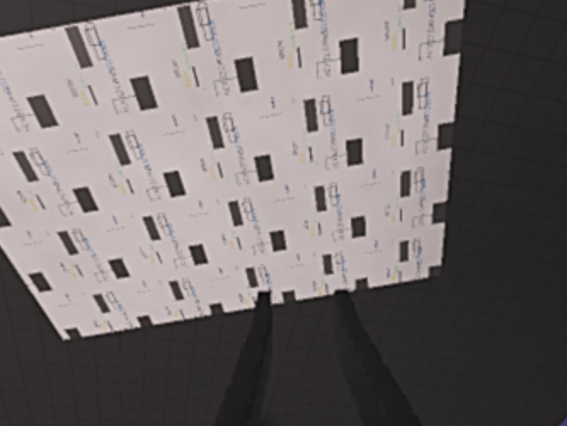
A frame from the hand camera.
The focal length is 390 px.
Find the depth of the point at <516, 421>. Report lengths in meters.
0.428 meters
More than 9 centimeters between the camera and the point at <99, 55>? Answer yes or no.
yes
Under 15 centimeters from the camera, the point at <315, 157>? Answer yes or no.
no
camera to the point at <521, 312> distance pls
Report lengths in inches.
13.1 inches
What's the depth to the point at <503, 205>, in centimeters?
27.2 centimeters
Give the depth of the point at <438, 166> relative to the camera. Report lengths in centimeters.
25.1 centimeters
